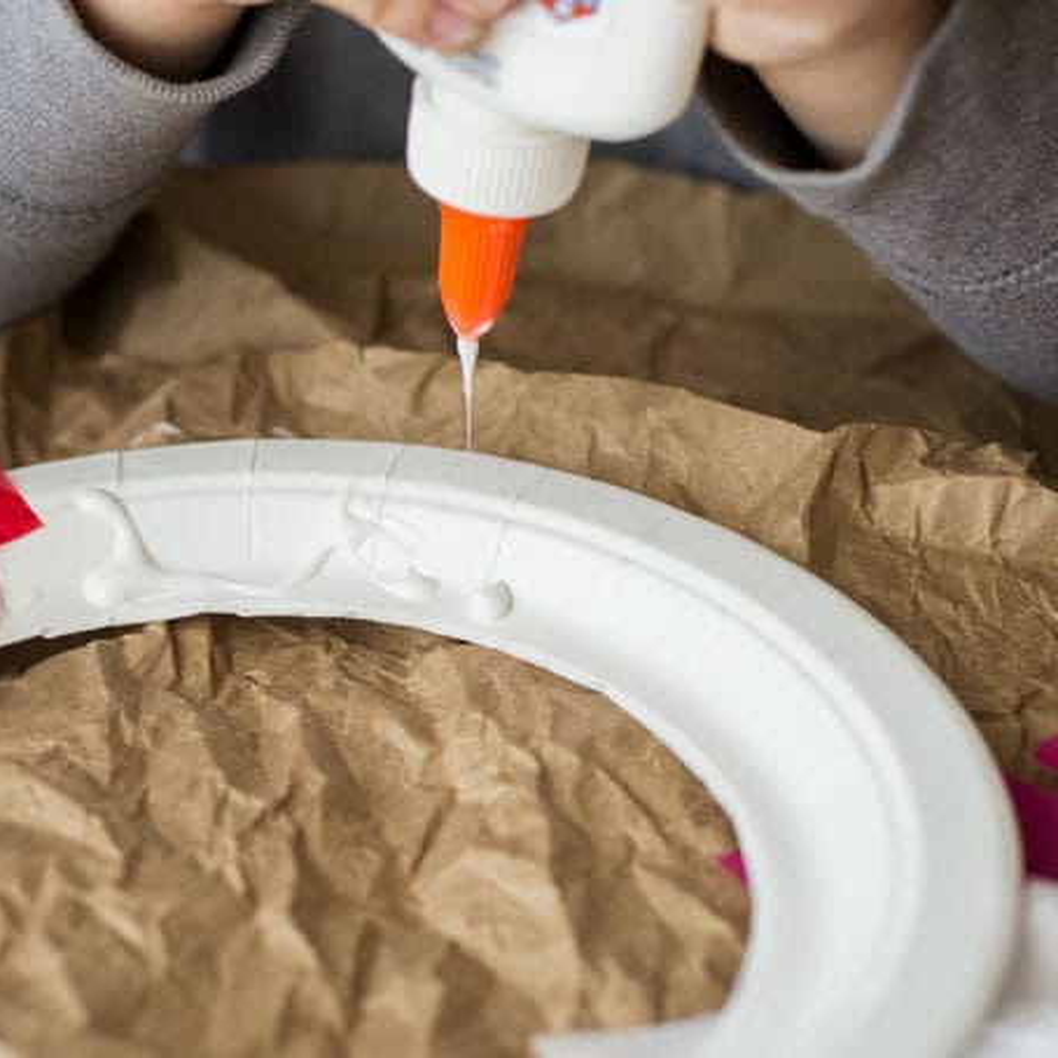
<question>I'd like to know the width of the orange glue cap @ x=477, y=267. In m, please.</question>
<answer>Probably around 0.012 m.</answer>
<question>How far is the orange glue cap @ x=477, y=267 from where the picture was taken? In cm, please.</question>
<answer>41.3 cm.</answer>
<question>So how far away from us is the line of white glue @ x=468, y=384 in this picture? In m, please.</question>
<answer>Close to 0.451 m.</answer>
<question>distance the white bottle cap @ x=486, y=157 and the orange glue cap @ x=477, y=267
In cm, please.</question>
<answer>Straight line: 2.6 cm.</answer>
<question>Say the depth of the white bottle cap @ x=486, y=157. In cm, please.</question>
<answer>Around 39.2 cm.</answer>
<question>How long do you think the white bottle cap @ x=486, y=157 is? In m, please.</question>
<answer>About 0.027 m.</answer>
